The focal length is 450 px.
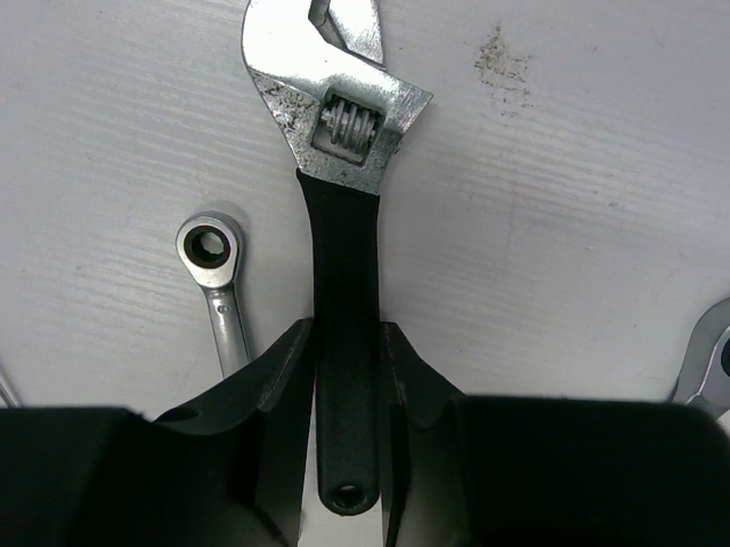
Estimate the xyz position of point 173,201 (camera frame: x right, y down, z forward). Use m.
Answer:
(-0.055, -0.023, 0.130)

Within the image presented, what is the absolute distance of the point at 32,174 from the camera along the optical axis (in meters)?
0.126

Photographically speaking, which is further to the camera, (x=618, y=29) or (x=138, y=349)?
(x=138, y=349)

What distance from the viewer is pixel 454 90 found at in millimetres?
123

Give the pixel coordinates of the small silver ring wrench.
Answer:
(218,263)

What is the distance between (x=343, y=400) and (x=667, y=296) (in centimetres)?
11.5

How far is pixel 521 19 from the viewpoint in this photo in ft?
0.383

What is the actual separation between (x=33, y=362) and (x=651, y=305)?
0.692 feet

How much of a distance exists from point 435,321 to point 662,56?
0.100 m

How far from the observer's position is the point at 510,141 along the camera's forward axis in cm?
12.8

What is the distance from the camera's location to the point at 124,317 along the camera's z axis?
144mm

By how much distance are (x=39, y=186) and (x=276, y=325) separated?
0.080 metres

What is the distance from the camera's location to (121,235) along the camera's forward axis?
13.3 cm

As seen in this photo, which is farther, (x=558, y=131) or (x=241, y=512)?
(x=558, y=131)

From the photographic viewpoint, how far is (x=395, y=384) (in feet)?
0.299

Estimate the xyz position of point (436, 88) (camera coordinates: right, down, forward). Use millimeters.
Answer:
(21, -53, 122)

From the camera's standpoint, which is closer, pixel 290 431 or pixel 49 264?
pixel 290 431

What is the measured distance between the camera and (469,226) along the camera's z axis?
0.138 metres

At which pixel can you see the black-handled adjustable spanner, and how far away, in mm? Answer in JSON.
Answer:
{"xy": [346, 228], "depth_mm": 131}
